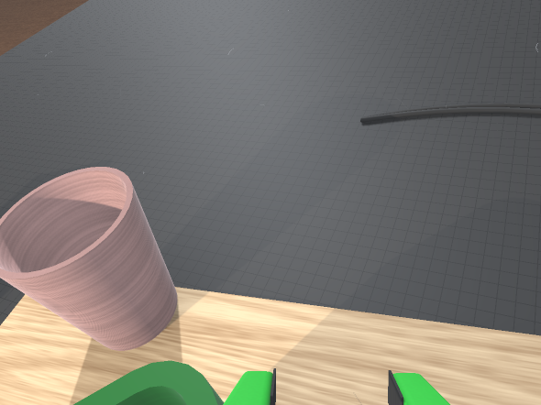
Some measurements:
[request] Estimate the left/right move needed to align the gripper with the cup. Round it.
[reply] Left by 10 centimetres
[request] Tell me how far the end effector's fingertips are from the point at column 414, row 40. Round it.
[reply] Approx. 38 centimetres
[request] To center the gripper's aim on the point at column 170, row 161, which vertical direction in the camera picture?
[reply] Up
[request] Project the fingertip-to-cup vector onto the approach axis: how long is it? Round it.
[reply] Approx. 7 centimetres
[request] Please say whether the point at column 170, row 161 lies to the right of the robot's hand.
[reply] Nope
